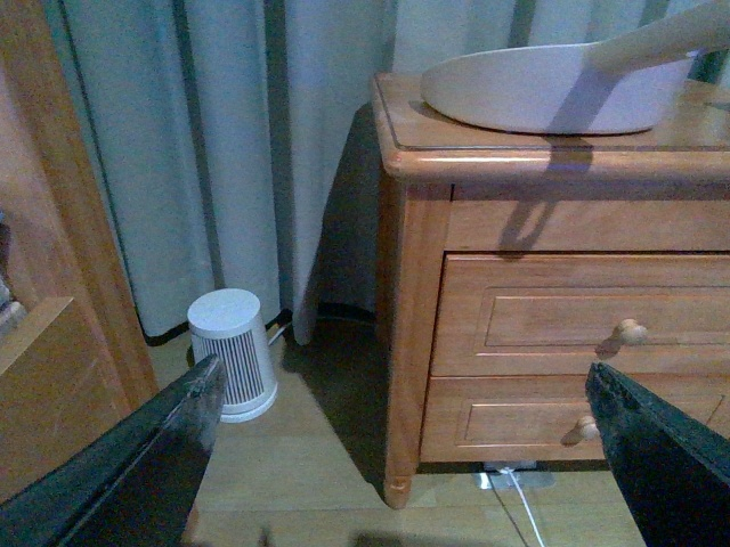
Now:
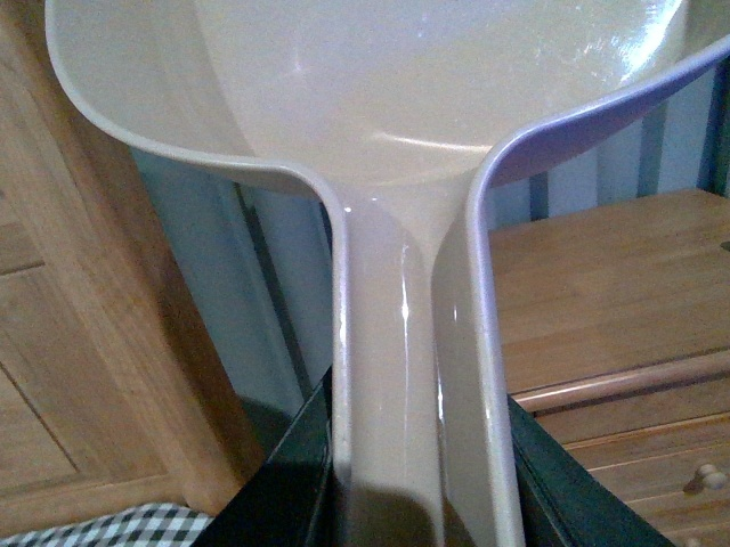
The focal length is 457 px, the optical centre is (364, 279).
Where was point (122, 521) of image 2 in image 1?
out of view
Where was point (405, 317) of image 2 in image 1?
moved
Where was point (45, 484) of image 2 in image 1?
out of view
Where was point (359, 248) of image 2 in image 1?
moved
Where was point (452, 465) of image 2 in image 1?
moved
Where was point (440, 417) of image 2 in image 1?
moved
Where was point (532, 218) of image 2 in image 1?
hidden
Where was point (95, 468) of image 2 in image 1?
out of view
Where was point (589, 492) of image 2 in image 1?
on the gripper
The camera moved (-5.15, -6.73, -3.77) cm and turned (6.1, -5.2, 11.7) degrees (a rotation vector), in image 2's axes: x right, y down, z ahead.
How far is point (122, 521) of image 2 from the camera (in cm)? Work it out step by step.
Match in image 1: out of view, so can't triangulate
Depth by eye ≈ 42.4 cm
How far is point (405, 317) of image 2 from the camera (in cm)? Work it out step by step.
Match in image 1: it moved, so can't triangulate
Depth by eye ≈ 9.2 cm
